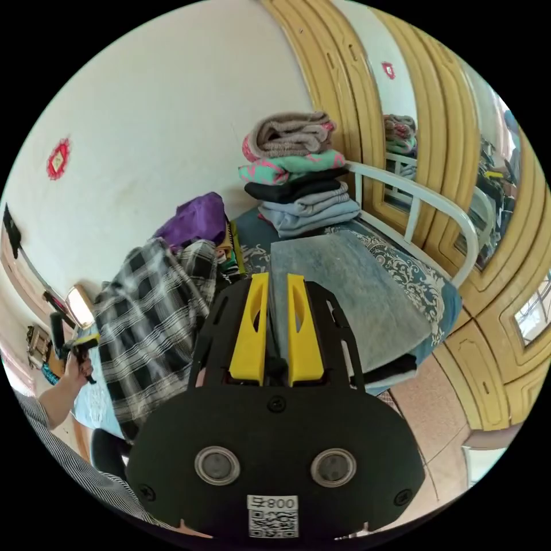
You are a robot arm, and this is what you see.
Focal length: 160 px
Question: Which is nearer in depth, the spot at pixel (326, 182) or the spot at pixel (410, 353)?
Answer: the spot at pixel (410, 353)

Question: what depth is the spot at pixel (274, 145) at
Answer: 0.317 metres

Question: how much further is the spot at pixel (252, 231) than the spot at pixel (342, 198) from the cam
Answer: 0.150 metres

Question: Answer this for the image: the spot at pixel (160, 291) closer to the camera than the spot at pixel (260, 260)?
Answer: yes

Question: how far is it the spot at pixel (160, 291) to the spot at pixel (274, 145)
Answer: 0.399 metres

